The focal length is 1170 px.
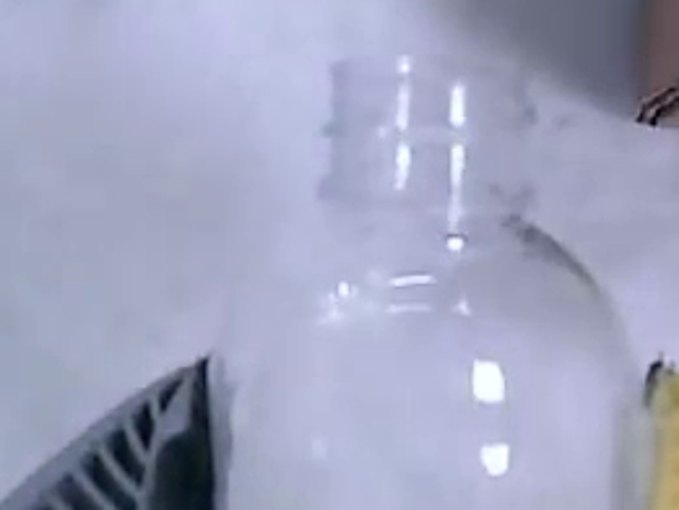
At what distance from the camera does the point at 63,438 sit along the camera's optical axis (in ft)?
0.64

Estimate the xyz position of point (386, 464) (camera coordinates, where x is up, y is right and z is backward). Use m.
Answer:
(-0.020, 0.005, -0.115)

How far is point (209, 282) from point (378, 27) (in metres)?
0.05

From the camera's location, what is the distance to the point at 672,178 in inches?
7.47

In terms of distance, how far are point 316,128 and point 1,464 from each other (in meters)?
0.08

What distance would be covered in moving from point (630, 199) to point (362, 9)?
54 millimetres

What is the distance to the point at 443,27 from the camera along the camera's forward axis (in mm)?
192

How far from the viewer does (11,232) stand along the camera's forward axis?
197mm

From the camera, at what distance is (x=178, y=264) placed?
0.20 m

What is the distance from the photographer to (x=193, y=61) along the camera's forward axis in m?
0.20

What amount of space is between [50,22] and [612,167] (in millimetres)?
96

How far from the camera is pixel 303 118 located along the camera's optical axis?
194mm

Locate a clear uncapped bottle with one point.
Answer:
(420, 485)

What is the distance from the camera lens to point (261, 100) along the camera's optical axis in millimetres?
194

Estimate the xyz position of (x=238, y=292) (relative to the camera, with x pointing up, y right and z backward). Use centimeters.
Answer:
(-0.6, -1.7, -19.4)
